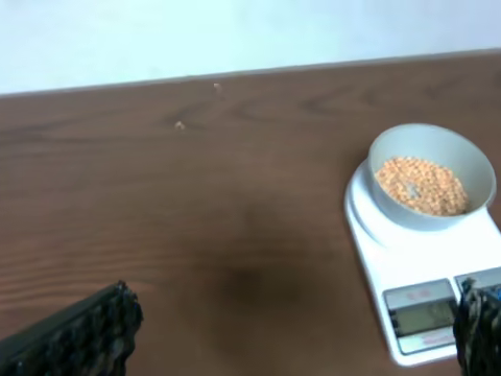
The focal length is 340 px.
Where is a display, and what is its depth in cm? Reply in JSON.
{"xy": [428, 316], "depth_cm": 30.0}
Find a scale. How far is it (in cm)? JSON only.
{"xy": [419, 262], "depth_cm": 32.6}
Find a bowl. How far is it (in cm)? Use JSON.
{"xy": [424, 141], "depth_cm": 36.6}
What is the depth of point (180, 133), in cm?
46.1
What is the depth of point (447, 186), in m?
0.35
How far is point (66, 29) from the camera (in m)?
0.45
